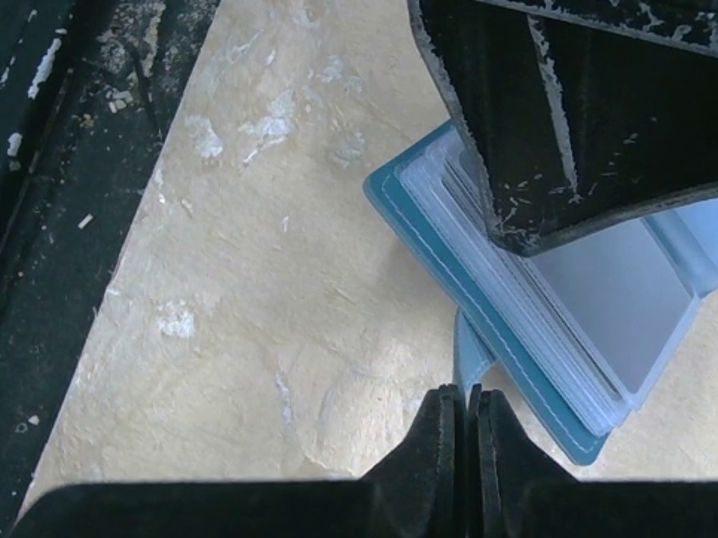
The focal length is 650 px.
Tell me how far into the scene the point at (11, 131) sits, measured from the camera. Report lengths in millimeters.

209 millimeters

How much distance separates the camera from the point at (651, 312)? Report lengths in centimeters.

19.3 centimeters

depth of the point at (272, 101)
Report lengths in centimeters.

21.3 centimeters

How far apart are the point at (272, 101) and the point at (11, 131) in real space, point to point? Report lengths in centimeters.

7.5 centimeters

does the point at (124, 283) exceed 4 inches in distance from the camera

Yes

